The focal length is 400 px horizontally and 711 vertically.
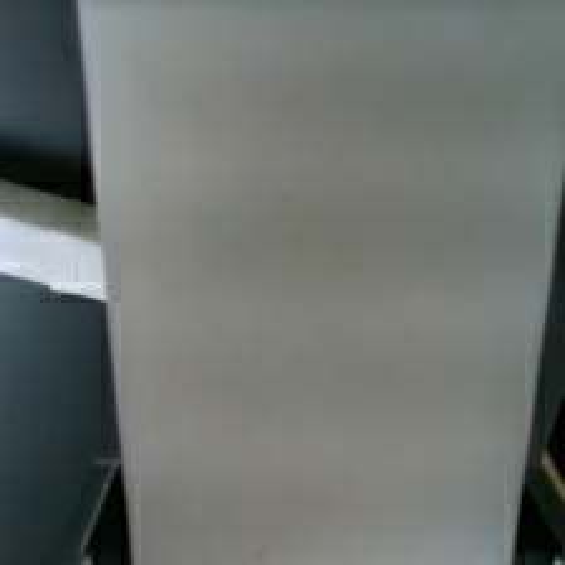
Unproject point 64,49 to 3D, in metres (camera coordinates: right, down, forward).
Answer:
(-0.129, -0.075, 0.231)

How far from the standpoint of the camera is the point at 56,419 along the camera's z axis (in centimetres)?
28.8

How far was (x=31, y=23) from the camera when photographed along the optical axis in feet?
0.745

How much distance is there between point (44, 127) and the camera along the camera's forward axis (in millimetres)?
241

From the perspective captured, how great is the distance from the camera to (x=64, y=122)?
9.50 inches

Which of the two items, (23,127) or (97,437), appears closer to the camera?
(23,127)

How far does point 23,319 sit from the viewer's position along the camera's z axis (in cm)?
26.8

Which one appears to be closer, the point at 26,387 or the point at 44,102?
the point at 44,102

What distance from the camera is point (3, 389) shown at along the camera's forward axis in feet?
0.919

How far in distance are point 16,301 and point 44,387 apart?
4.0cm

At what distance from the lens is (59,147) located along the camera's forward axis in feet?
0.803

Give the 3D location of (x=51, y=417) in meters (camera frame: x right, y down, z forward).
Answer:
(-0.169, 0.056, 0.288)

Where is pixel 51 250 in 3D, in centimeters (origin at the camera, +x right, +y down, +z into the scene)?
(-14.4, -0.9, 24.6)

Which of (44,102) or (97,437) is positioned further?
(97,437)

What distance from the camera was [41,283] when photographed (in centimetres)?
26.2

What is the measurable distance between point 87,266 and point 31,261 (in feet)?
0.110

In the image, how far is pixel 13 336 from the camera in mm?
271

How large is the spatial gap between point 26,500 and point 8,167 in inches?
5.93

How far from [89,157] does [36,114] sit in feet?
0.104

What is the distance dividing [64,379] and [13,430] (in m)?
0.049

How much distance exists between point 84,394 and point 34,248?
2.75 inches
